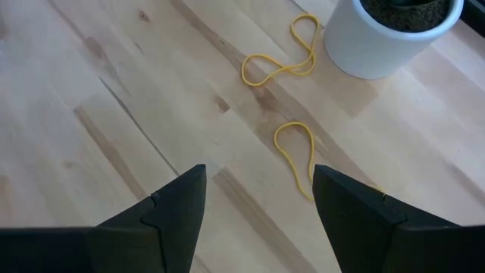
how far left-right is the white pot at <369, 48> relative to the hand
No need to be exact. My estimate is 0.11 m right.
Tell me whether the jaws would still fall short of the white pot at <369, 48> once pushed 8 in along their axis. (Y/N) N
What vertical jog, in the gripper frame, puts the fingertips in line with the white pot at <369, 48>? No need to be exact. You'd move 0.05 m up.
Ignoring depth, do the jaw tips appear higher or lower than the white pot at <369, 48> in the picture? The jaw tips are lower in the picture.
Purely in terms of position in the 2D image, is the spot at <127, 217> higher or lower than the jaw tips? The spot at <127, 217> is lower in the 2D image.
